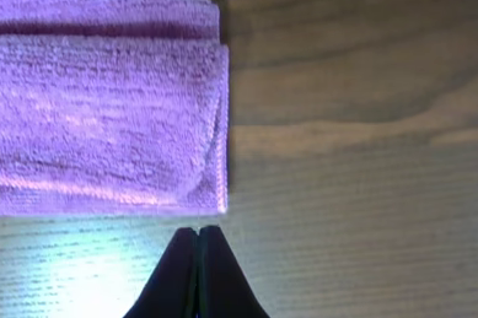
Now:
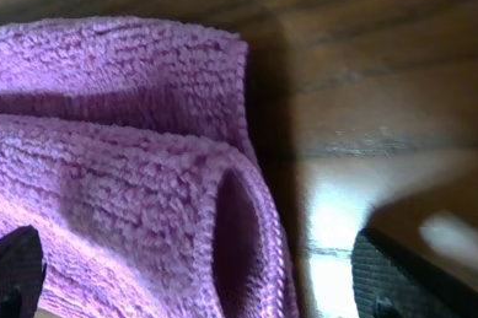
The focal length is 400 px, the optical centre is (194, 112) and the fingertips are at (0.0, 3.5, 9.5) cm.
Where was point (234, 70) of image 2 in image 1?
[215, 14]
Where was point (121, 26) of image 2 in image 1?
out of view
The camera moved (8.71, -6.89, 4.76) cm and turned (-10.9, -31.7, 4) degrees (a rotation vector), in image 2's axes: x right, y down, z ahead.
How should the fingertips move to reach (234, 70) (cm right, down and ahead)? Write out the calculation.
Same point in image 1: (215, 14)
Lens distortion: small
Without the rotation = (215, 14) rotated by (10.9, 31.7, -4) degrees = (471, -117)
Disparity in x = 471 - 234 = 237 px
Pixels from centre = 471 - 194 = 277 px
Depth = (focal length × move right - pixels from centre × move ahead) / disparity = (400 × 8.71 - 277 × 4.76) / 237 = (3484 - 1318.52) / 237 = 2165.48 / 237 = 9.1 cm
Right of the camera = (x - centre x) × depth / focal length = (234 - 194) × 9.1 / 400 = 0.9 cm
Down from the camera = (y - centre y) × depth / focal length = (70 - 112) × 9.1 / 400 = -1.0 cm
Offset = (right, down, depth) - fingertips = (0.9, -1.0, 9.1) - (0.0, 3.5, 9.5) = (0.9, -4.5, -0.4) cm
Would the fingertips close on that exact spot? no
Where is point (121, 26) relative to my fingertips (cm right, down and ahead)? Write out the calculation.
Same point in image 1: out of view, so can't triangulate
Estimated depth ≈ 10.6 cm
Right of the camera = (x - centre x) × depth / focal length = (121 - 194) × 10.6 / 400 = -1.9 cm
Down from the camera = (y - centre y) × depth / focal length = (26 - 112) × 10.6 / 400 = -2.3 cm
Offset = (right, down, depth) - fingertips = (-1.9, -2.3, 10.6) - (0.0, 3.5, 9.5) = (-1.9, -5.8, 1.1) cm
Would the fingertips close on that exact spot? no
